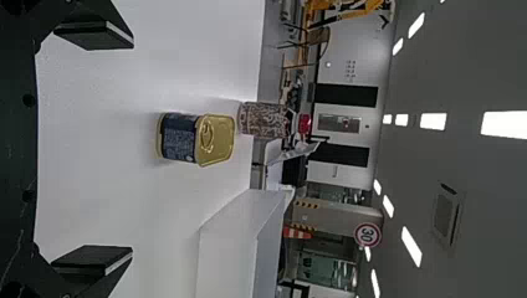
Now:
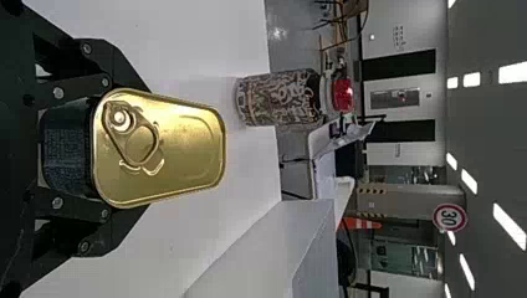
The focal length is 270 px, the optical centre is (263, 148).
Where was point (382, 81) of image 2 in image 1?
[330, 106]
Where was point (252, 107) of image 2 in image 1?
[249, 122]
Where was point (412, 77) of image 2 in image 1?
[356, 107]
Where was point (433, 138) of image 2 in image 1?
[365, 164]
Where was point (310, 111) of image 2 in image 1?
[284, 131]
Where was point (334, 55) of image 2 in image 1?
[294, 75]
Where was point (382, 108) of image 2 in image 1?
[327, 130]
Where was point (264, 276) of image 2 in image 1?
[247, 223]
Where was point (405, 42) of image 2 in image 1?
[355, 76]
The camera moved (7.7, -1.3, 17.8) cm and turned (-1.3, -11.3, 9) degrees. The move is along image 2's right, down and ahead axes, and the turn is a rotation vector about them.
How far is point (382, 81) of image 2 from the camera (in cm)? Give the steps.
Same point in image 1: (330, 106)
Lens distortion: small
Corrected for the turn = (330, 106) rotated by (1.3, 11.3, -9) degrees = (382, 81)
Parallax in x = 382 - 382 = 0 px, too small to triangulate
Depth by eye: about 775.6 cm
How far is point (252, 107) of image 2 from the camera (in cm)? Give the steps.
Same point in image 1: (249, 122)
Lens distortion: small
Corrected for the turn = (249, 122) rotated by (1.3, 11.3, -9) degrees = (298, 114)
Parallax in x = 298 - 252 = 46 px
Pixels from centre = 298 - 263 = 35 px
Depth = (focal length * move right - pixels from centre * move ahead) / parallax = (270 * 7.7 - 35 * 17.8) / 46 = (2079 - 623) / 46 = 1456 / 46 = 31.7 cm
